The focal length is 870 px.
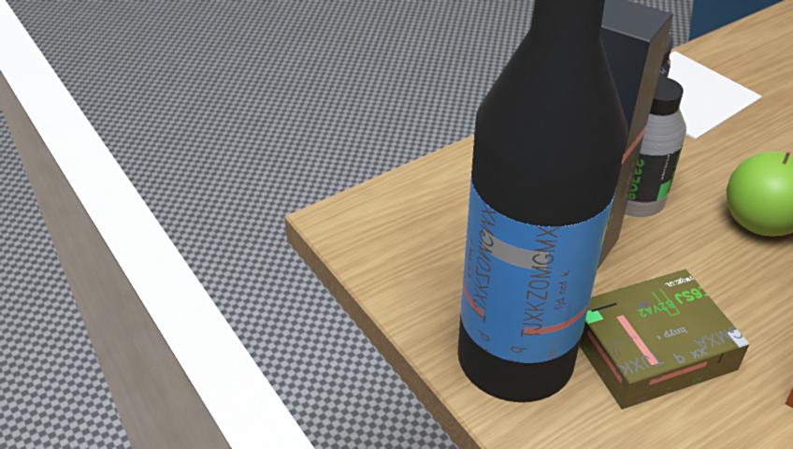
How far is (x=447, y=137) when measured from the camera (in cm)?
225.2

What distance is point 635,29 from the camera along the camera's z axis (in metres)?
0.496

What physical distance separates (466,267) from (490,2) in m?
2.393

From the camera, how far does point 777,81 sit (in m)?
0.788

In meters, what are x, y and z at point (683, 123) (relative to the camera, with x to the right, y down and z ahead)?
(0.204, -0.072, 0.615)

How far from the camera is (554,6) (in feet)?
1.235

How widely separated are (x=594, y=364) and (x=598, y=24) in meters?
0.246

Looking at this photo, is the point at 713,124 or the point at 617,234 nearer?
the point at 617,234

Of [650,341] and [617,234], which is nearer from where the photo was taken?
[650,341]

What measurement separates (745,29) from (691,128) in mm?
189

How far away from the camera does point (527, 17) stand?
2.694 meters

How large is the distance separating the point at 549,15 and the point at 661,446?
0.275 metres

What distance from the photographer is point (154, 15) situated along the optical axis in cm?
270.3

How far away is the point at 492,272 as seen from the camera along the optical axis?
46.9 centimetres

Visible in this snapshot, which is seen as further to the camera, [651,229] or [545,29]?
[651,229]

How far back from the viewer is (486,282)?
47.8 cm

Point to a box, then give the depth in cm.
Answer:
[658,339], 53.6 cm

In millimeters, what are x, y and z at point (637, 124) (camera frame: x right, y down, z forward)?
(151, -62, 542)
